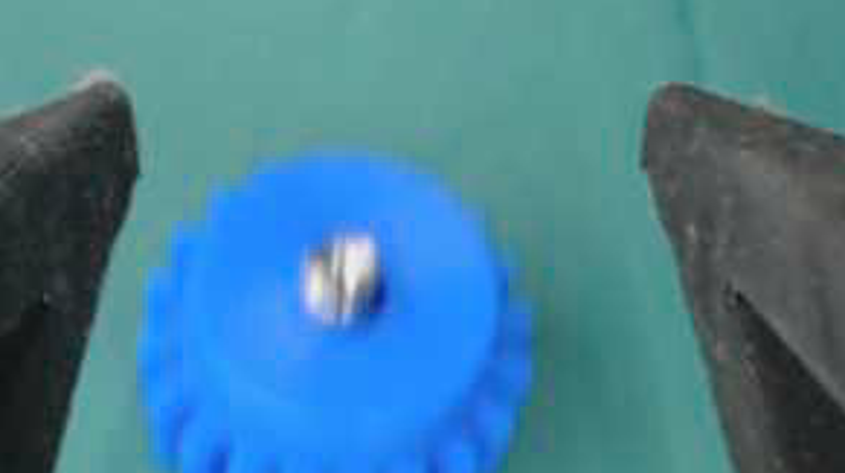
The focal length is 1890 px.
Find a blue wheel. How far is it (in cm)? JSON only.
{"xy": [335, 352], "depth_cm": 28.8}
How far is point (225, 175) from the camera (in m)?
0.35
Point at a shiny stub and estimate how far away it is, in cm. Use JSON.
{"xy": [341, 277], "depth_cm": 28.9}
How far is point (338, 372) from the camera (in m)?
0.29
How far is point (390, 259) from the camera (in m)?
0.30
